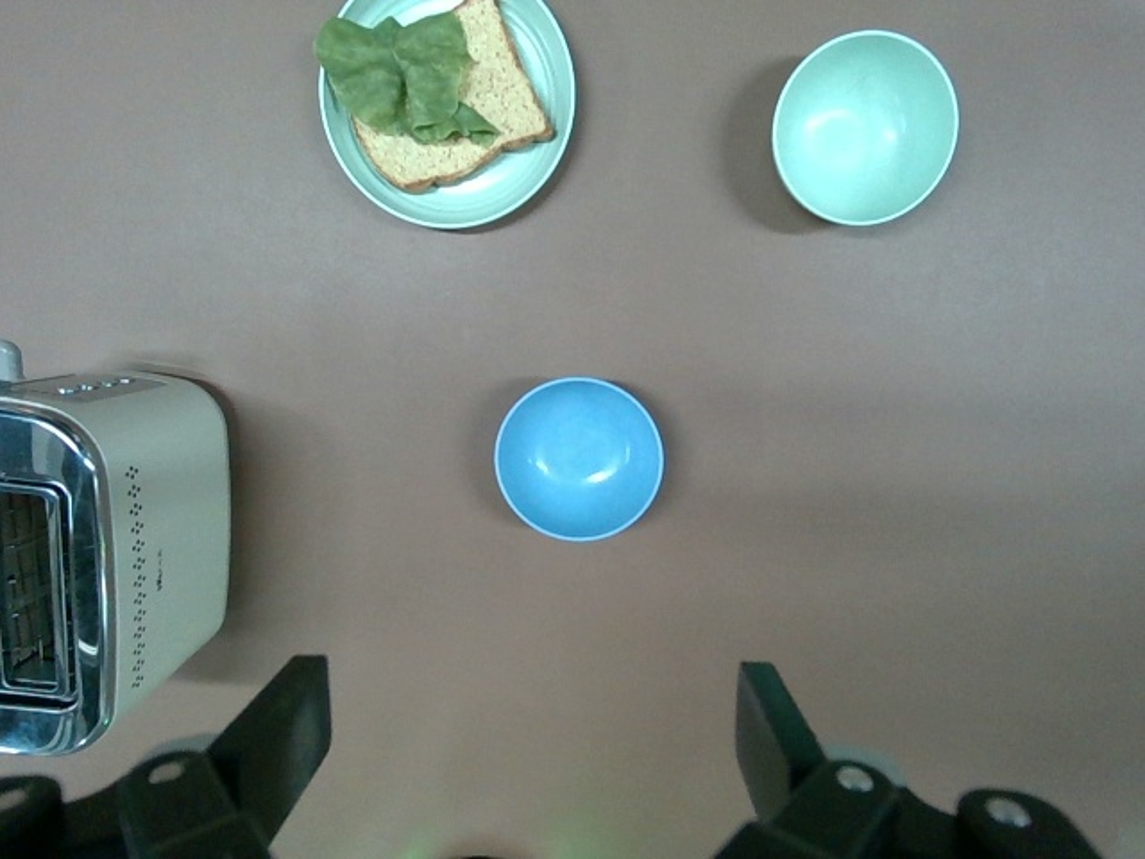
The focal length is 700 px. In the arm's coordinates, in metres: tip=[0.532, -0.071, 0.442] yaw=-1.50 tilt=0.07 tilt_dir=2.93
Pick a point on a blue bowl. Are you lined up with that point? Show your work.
Blue bowl: pixel (578, 455)
Where the gripper would land: (576, 429)
Offset right in the picture ≈ 0.001 m
Offset up in the picture ≈ -0.022 m
Picture right, in the arm's axes = (cos(yaw), sin(yaw)) = (cos(-1.50), sin(-1.50)) = (0.071, -0.997)
Picture up, in the arm's axes = (-sin(yaw), cos(yaw)) = (0.997, 0.071)
Move = offset right × picture right + offset up × picture up = 0.001 × (0.071, -0.997) + (-0.022) × (0.997, 0.071) = (-0.022, -0.003) m
Goal = tip + move = (0.532, -0.071) + (-0.022, -0.003) = (0.510, -0.074) m
Length of the move = √((-0.022)² + (-0.003)²) = 0.022 m
Lined up (within 0.02 m)? 0.022 ≥ 0.02, so no
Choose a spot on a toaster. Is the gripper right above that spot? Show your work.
Toaster: pixel (113, 457)
Where the gripper would land: (576, 429)
Offset right in the picture ≈ -0.302 m
Offset up in the picture ≈ 0.009 m (measured parallel to the ground, though from here the point appears below the landing spot)
Picture right, in the arm's axes = (cos(yaw), sin(yaw)) = (cos(-1.50), sin(-1.50)) = (0.071, -0.997)
Picture up, in the arm's axes = (-sin(yaw), cos(yaw)) = (0.997, 0.071)
Move = offset right × picture right + offset up × picture up = -0.302 × (0.071, -0.997) + 0.009 × (0.997, 0.071) = (-0.012, 0.302) m
Goal = tip + move = (0.532, -0.071) + (-0.012, 0.302) = (0.520, 0.231) m
Length of the move = √((-0.012)² + 0.302²) = 0.302 m
Lined up (within 0.02 m)? 0.302 ≥ 0.02, so no
